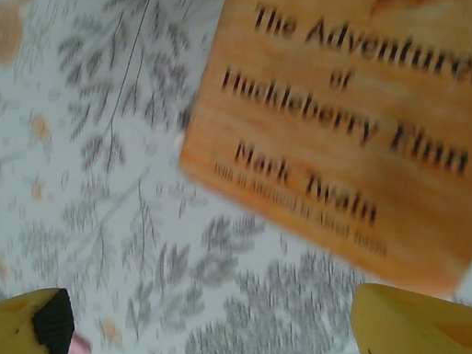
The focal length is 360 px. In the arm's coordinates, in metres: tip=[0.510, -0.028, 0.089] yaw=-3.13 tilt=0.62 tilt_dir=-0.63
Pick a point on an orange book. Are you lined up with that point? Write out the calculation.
Orange book: pixel (351, 102)
Going straight down, the gripper lands at: (289, 236)
Offset right in the image ≈ 0.029 m
Offset up in the image ≈ 0.053 m
Image right, in the arm's axes = (cos(yaw), sin(yaw)) = (cos(-3.13), sin(-3.13)) = (-1.000, -0.012)
Image up, in the arm's axes = (-sin(yaw), cos(yaw)) = (0.012, -1.000)
Move = offset right × image right + offset up × image up = 0.029 × (-1.000, -0.012) + 0.053 × (0.012, -1.000) = (-0.028, -0.053) m
Goal = tip + move = (0.510, -0.028) + (-0.028, -0.053) = (0.482, -0.081) m
Length of the move = √((-0.028)² + (-0.053)²) = 0.060 m
Lined up (within 0.02 m)? 0.060 ≥ 0.02, so no
